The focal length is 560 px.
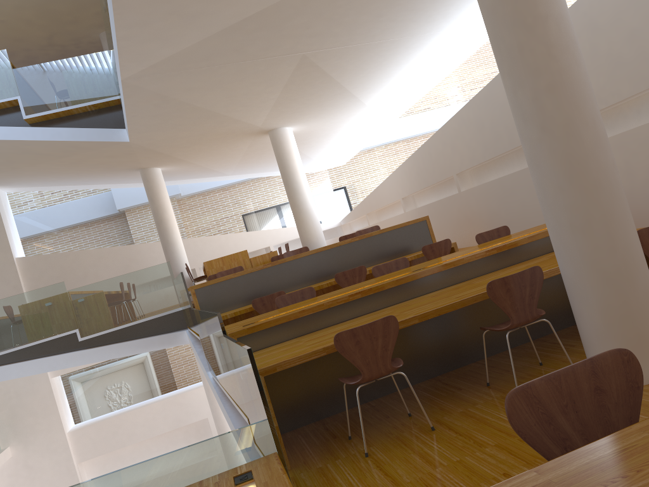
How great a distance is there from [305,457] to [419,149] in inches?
249

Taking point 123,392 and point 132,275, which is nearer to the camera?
point 132,275

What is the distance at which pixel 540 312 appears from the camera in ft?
11.5

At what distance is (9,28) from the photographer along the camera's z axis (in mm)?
10780

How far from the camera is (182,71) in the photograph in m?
6.20

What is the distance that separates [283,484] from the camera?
2423mm

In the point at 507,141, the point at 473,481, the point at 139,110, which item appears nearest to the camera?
the point at 473,481

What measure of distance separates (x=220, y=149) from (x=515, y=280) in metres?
8.35

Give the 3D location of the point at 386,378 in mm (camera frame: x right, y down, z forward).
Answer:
(454, 994, 4128)

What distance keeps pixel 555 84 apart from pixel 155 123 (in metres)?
6.48

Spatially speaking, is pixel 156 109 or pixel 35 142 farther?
pixel 35 142

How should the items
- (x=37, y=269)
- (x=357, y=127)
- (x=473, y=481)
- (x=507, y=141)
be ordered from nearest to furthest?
(x=473, y=481), (x=507, y=141), (x=357, y=127), (x=37, y=269)

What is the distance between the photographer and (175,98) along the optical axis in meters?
7.08

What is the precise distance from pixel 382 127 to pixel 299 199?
2.06m

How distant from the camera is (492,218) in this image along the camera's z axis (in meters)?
7.33

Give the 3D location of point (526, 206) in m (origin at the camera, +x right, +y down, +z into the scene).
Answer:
(2.35, -0.43, 6.55)

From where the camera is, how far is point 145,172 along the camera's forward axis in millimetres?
11662

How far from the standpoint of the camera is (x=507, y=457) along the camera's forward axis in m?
2.57

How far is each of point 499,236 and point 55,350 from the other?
23.1ft

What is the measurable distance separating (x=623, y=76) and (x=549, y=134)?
7.67 ft

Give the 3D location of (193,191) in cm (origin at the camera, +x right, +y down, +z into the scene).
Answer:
(-324, -129, 1391)

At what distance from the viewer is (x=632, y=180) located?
4.93 m

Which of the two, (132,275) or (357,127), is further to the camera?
(357,127)
